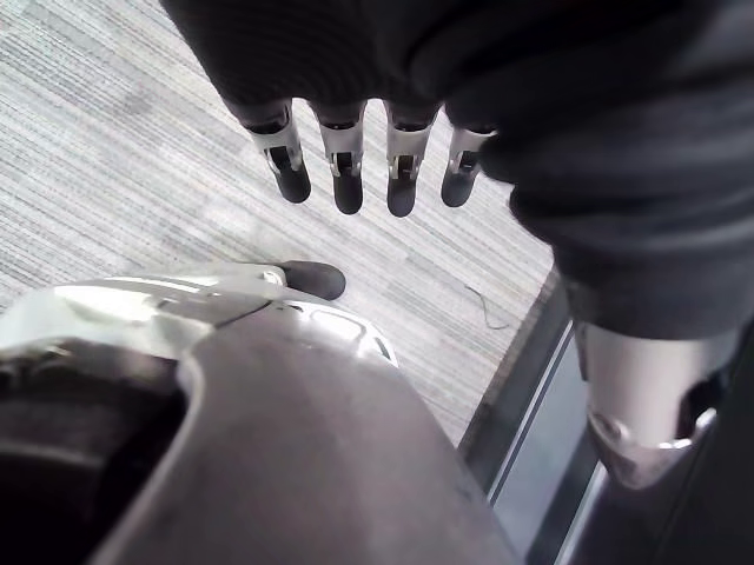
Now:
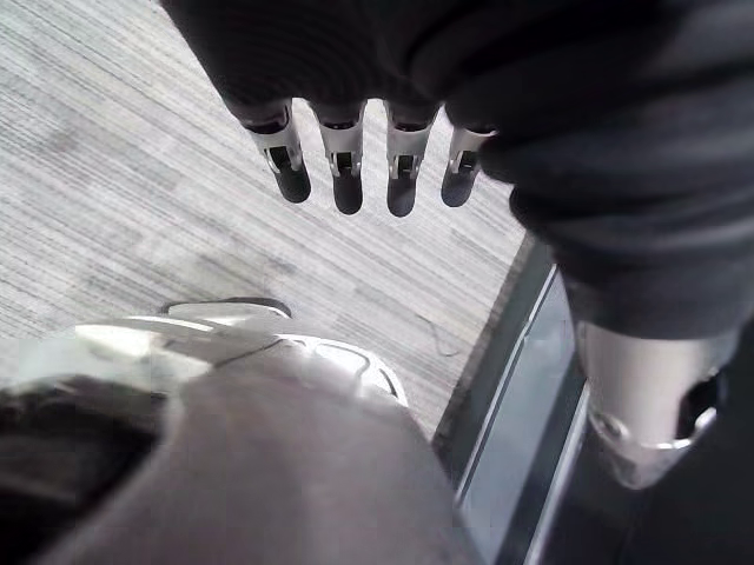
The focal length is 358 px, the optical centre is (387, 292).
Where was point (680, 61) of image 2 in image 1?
on the gripper
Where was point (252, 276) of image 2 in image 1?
[309, 240]
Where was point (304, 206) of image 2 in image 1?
hidden
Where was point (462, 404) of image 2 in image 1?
[508, 377]
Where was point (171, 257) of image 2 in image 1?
[235, 219]
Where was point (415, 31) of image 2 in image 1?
on the gripper
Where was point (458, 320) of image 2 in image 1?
[508, 294]
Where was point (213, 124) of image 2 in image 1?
hidden
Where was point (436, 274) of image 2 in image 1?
[487, 246]
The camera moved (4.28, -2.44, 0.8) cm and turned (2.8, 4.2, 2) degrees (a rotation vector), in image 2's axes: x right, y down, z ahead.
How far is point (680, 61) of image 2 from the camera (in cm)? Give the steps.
Match in image 1: it moves with the camera, so can't triangulate
Depth ≈ 4.2 cm
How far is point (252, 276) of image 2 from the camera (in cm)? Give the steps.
Match in image 1: (309, 240)
Lens distortion: small
With the camera's turn undone = (309, 240) rotated by (-2.8, -4.2, -2) degrees = (280, 260)
Shift in x = 280 − 252 = 28 px
Pixels from centre = 280 − 387 = -107 px
Depth = (focal length × move right − pixels from centre × move ahead) ÷ shift = (358 × 4.28 − (-107) × 0.8) ÷ 28 = (1532.24 − (-85.6)) ÷ 28 = 1617.84 ÷ 28 = 57.8 cm
